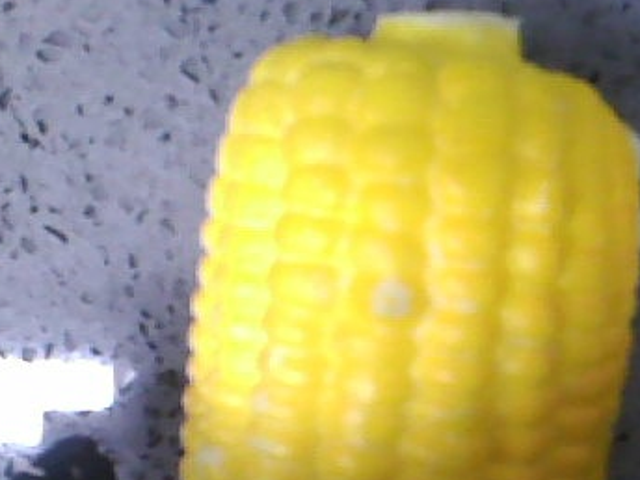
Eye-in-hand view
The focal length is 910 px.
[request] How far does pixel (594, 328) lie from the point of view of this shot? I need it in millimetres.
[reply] 96 mm
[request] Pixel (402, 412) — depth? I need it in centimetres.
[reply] 9.0 cm
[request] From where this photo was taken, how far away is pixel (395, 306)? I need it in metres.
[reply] 0.089 m
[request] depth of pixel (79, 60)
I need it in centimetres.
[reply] 13.6 cm
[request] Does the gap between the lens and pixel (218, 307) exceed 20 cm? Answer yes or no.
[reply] no
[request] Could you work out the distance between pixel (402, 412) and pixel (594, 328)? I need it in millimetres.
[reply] 23 mm
